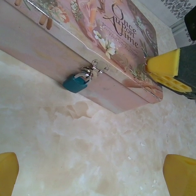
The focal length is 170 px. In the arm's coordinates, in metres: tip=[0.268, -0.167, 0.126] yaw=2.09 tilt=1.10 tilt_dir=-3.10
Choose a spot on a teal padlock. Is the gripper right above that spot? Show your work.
Teal padlock: pixel (76, 83)
Spot straight below the gripper: (18, 170)
Offset right in the picture ≈ 0.041 m
Offset up in the picture ≈ 0.104 m
Picture right, in the arm's axes = (cos(yaw), sin(yaw)) = (cos(2.09), sin(2.09)) = (-0.496, 0.868)
Picture up, in the arm's axes = (-sin(yaw), cos(yaw)) = (-0.868, -0.496)
Move = offset right × picture right + offset up × picture up = 0.041 × (-0.496, 0.868) + 0.104 × (-0.868, -0.496) = (-0.111, -0.016) m
Goal = tip + move = (0.268, -0.167) + (-0.111, -0.016) = (0.157, -0.183) m
Distance to move = √((-0.111)² + (-0.016)²) = 0.112 m
Lined up (within 0.02 m)? 0.112 ≥ 0.02, so no
